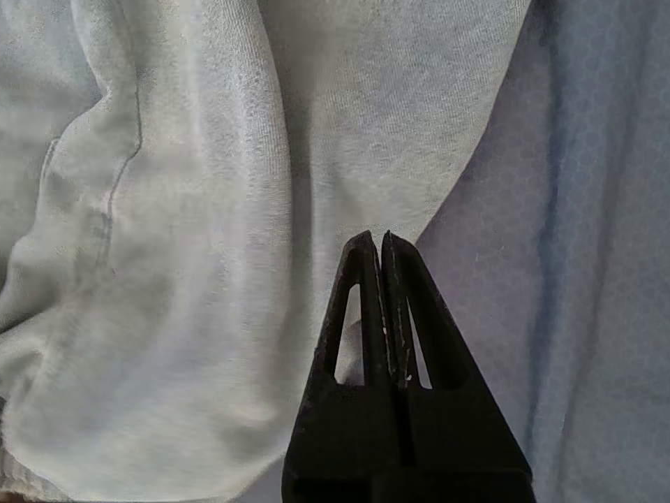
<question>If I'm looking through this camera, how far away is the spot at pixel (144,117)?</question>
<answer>230 mm</answer>
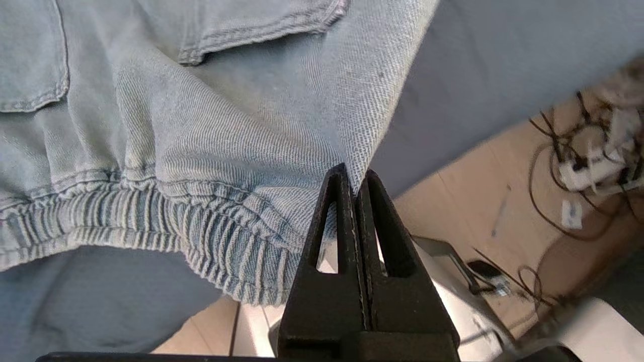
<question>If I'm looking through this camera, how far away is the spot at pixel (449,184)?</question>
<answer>1035 mm</answer>
